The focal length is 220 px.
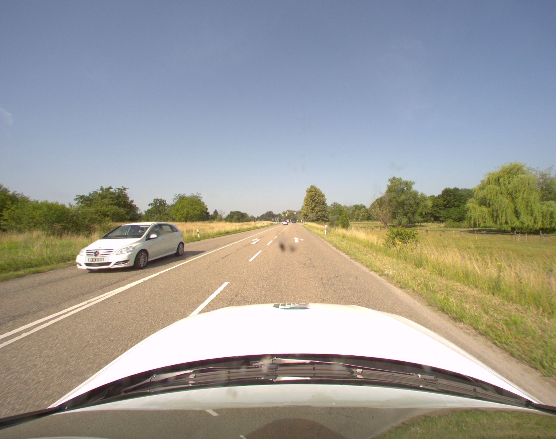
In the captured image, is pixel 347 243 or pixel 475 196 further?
pixel 475 196

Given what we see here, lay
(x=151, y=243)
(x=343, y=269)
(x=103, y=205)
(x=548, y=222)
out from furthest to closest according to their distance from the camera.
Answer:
(x=548, y=222), (x=103, y=205), (x=151, y=243), (x=343, y=269)

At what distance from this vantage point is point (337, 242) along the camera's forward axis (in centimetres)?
1332

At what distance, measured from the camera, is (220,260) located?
8.92m

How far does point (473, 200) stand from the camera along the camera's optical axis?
44296 mm

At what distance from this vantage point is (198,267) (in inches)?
296

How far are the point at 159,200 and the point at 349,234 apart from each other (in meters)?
76.3

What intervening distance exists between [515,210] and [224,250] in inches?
2112

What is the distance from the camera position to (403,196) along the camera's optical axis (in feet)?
223

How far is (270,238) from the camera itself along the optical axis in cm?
1924

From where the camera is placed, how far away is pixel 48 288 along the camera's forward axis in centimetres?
552

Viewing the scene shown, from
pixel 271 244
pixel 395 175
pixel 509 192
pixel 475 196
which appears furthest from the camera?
pixel 395 175

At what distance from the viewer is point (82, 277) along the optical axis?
262 inches

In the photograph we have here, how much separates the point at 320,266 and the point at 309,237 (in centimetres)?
1180

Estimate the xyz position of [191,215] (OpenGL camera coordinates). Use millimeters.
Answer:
(-22592, 1100, -58763)

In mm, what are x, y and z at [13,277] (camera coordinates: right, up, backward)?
(-7629, -1648, -6755)

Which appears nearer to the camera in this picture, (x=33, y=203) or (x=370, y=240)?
(x=370, y=240)

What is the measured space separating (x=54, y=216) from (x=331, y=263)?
27972 mm

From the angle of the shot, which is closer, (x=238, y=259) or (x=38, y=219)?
(x=238, y=259)

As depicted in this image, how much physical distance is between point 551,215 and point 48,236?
6986cm

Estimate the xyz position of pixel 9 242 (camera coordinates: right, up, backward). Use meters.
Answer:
(-21.85, -1.87, -19.06)

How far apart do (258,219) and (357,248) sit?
5210cm

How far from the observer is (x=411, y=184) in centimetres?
7243
